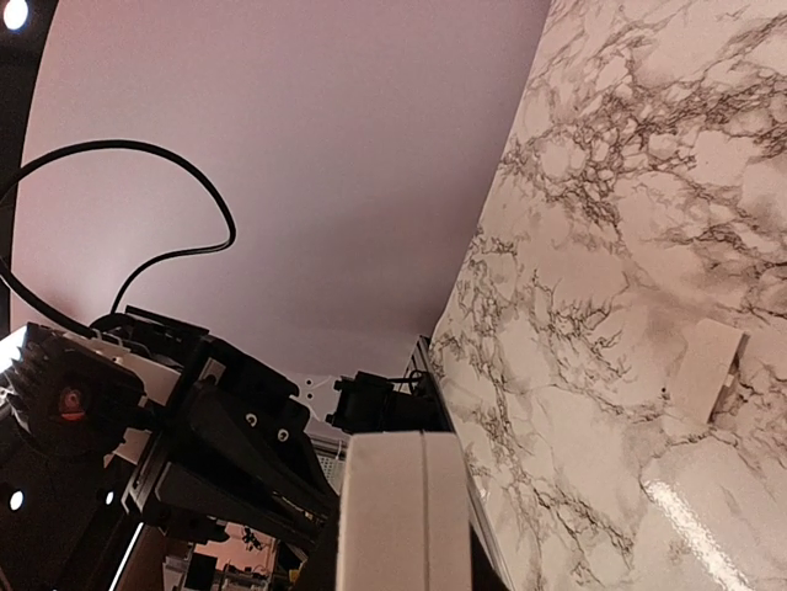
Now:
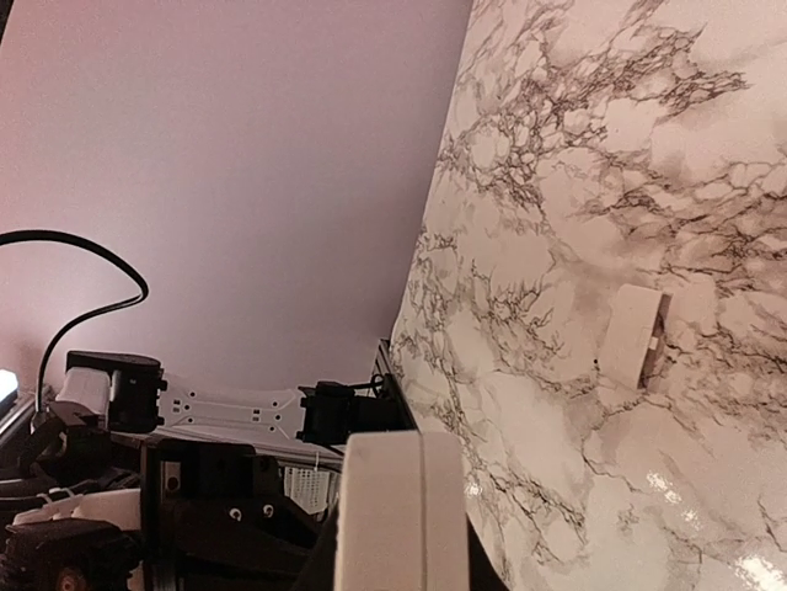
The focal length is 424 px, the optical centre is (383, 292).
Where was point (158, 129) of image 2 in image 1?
[216, 98]
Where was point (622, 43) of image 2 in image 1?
[718, 75]
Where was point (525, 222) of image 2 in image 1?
[598, 239]
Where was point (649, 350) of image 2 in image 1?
[724, 386]
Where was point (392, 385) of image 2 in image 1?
[430, 384]
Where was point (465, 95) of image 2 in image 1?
[536, 101]
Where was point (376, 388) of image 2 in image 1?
[412, 384]
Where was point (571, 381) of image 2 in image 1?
[634, 406]
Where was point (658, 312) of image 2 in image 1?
[737, 350]
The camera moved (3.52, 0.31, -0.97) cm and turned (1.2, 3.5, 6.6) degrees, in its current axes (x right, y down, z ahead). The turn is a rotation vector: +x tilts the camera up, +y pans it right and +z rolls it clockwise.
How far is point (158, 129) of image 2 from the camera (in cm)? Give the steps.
In image 1: (216, 98)
Lens distortion: too large to triangulate
Depth ≈ 63.9 cm
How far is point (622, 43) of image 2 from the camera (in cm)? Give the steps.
In image 1: (718, 75)
Lens distortion: too large to triangulate
Depth ≈ 24.1 cm
